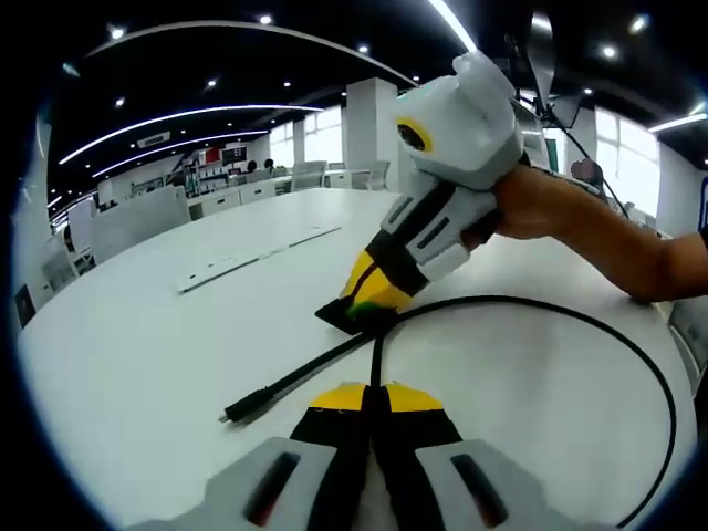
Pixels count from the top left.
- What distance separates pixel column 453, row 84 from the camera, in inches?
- 3.7in
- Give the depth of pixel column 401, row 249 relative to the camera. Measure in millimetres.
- 164mm
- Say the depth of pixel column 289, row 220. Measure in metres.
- 0.504m
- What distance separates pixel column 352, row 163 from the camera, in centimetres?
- 426.4cm
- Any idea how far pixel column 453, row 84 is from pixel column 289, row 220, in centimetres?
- 46.9cm
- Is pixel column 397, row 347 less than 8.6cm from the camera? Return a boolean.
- false
